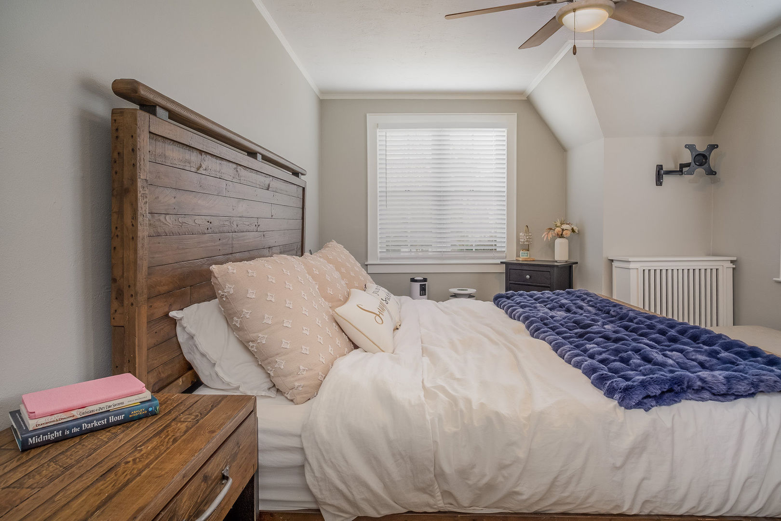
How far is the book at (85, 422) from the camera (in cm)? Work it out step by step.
Opposite edges: (11, 427), (159, 412)
True size ≈ 32.4 cm
Apparent size = sqrt((159 - 11)^2 + (427 - 412)^2) = 149 px
Focal length ≈ 430 px
Depth = focal length * true size / apparent size = 430 * 32.4 / 149 = 93.5 cm
